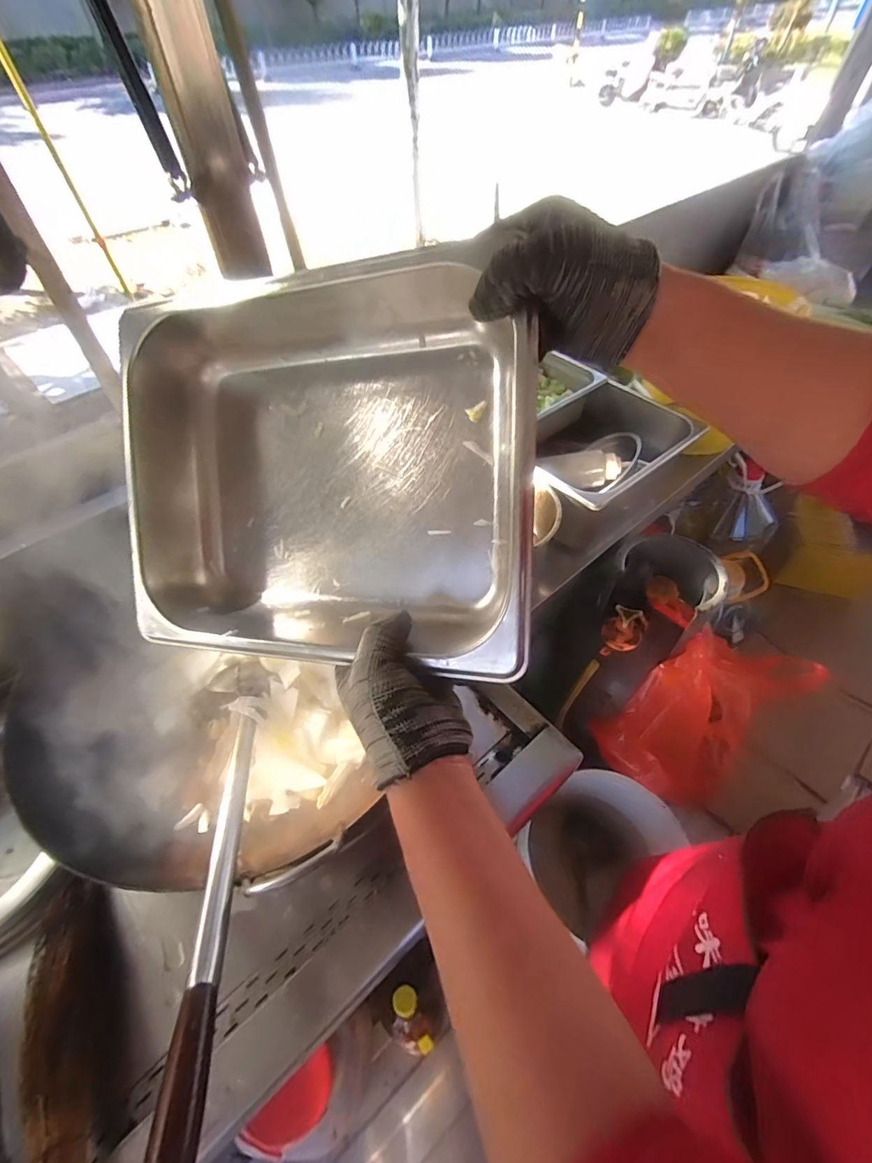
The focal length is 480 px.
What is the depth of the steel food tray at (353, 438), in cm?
36.8
